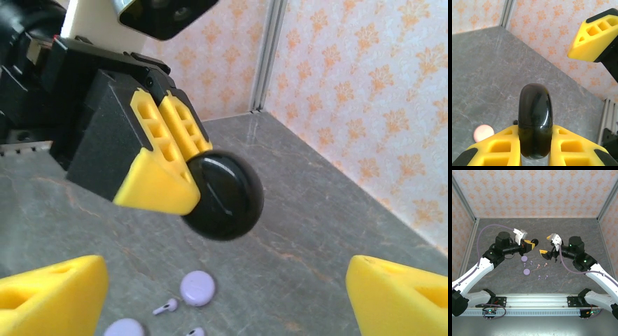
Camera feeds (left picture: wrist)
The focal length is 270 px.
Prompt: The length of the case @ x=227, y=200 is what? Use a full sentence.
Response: At full length, the case @ x=227, y=200 measures close to 4.7 cm.

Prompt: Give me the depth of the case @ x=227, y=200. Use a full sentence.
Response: The distance from the camera to the case @ x=227, y=200 is 13.7 cm.

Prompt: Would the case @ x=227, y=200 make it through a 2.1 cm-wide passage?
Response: no

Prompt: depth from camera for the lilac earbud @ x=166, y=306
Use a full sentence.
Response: Seen from the camera, the lilac earbud @ x=166, y=306 lies at a depth of 37.1 cm.

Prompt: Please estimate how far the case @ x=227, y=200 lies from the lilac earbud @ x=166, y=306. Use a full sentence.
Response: Taking depth into account, the case @ x=227, y=200 and the lilac earbud @ x=166, y=306 are 30.4 cm apart.

